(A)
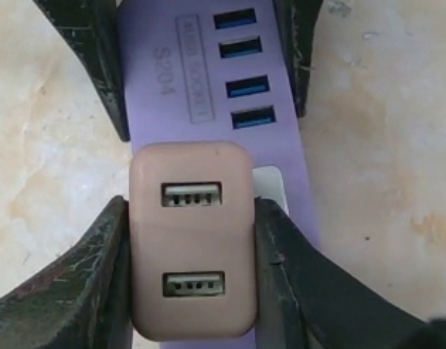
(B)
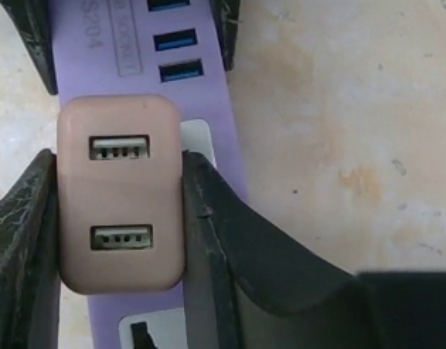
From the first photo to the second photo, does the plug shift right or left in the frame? left
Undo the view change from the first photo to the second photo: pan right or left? left
